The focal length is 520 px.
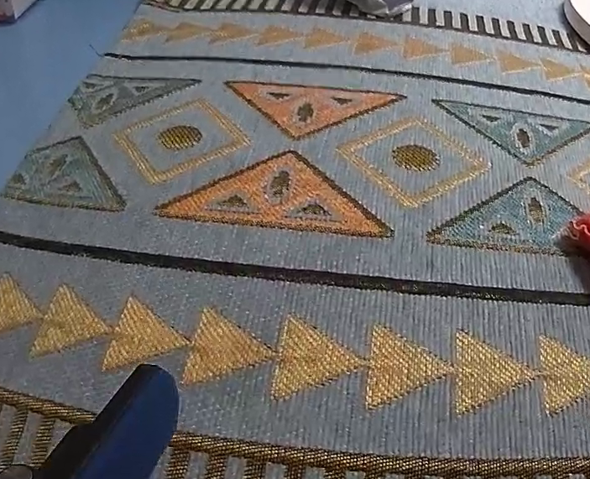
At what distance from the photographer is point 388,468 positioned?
12.3 cm

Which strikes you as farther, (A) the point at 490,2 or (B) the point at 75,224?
(A) the point at 490,2

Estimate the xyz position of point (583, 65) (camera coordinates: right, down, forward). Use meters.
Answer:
(0.166, -0.103, 0.254)

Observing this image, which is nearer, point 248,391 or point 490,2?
point 248,391

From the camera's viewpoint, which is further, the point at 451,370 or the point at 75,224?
the point at 75,224

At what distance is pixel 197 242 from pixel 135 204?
3.2 centimetres

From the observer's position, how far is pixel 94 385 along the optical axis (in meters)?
0.14

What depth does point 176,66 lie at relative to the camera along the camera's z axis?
0.811 feet

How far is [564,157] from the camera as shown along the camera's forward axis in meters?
0.20

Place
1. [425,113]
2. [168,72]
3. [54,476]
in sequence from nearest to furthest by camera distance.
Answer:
[54,476], [425,113], [168,72]

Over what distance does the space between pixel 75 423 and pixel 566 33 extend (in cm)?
33.4

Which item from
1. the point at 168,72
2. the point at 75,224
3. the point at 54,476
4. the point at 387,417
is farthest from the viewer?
the point at 168,72

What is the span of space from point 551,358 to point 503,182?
0.257 feet

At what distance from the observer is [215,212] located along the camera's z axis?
0.599ft

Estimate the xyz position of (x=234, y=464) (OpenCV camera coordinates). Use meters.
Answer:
(-0.017, 0.058, 0.126)

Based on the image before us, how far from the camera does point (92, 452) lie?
0.258 feet

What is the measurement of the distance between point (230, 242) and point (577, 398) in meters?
0.12

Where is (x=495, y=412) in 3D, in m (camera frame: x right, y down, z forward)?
(0.055, 0.050, 0.131)

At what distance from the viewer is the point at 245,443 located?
0.13 metres

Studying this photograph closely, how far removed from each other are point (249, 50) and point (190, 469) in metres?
0.20

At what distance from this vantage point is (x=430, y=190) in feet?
0.62

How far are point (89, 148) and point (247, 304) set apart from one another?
0.351 feet

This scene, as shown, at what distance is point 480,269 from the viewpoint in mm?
163
